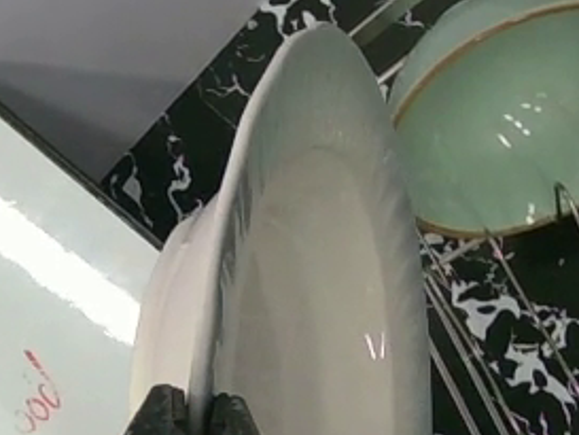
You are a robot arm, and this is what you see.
### If I drew a straight line from the spot at pixel (115, 26) to the white plate at (323, 304), how long would it be?
30.7 cm.

### Report the depth value at the white plate at (323, 304).
22.4 cm.

### Is the spot at pixel (115, 26) more remote from the camera than the spot at pixel (550, 151)? Answer yes or no.
Yes.

### How far away from the viewer does the spot at pixel (374, 90) sit?
21.6 cm.

### Estimate the distance between the camera and the spot at pixel (287, 257).
20.8 cm.

### I'm wondering how far the spot at pixel (486, 334) is from the spot at pixel (550, 151).
10.3 cm.

